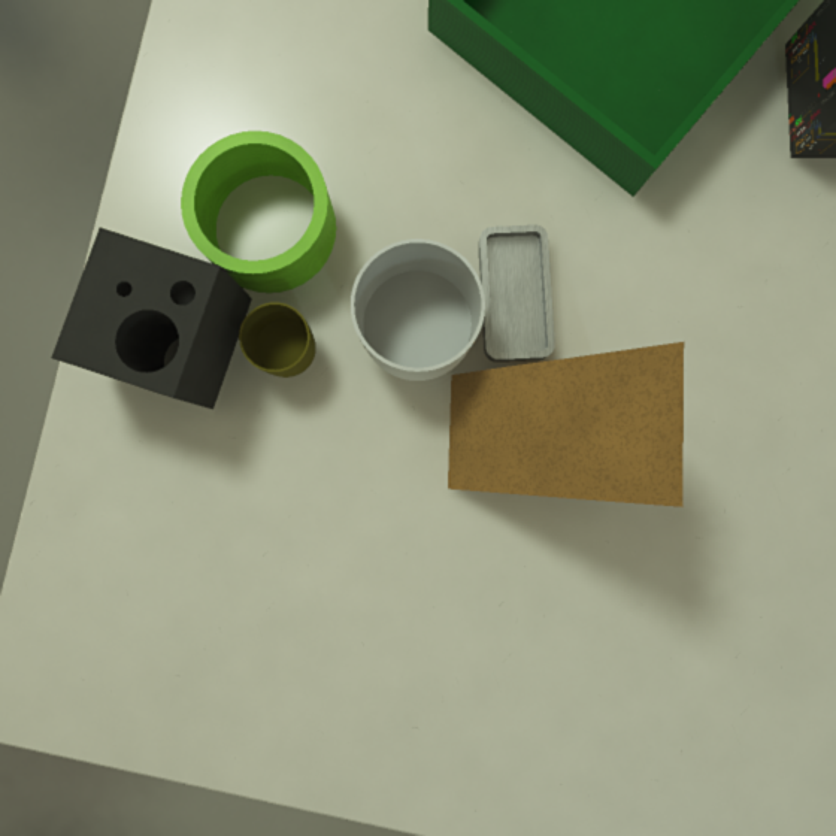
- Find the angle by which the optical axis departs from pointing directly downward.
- 4 degrees
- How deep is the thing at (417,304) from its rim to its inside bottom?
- 0.055 m
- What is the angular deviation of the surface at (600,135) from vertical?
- 1 degree
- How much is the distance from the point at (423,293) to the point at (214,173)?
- 0.157 m
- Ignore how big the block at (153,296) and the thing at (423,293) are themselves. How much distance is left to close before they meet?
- 0.075 m
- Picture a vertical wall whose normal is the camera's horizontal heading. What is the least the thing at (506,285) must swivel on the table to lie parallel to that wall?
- 87 degrees
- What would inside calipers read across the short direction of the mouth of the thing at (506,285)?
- 0.037 m
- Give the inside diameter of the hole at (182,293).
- 0.015 m
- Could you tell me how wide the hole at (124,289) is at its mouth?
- 0.009 m
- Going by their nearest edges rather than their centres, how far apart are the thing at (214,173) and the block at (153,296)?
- 0.005 m
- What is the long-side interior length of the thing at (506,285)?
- 0.082 m
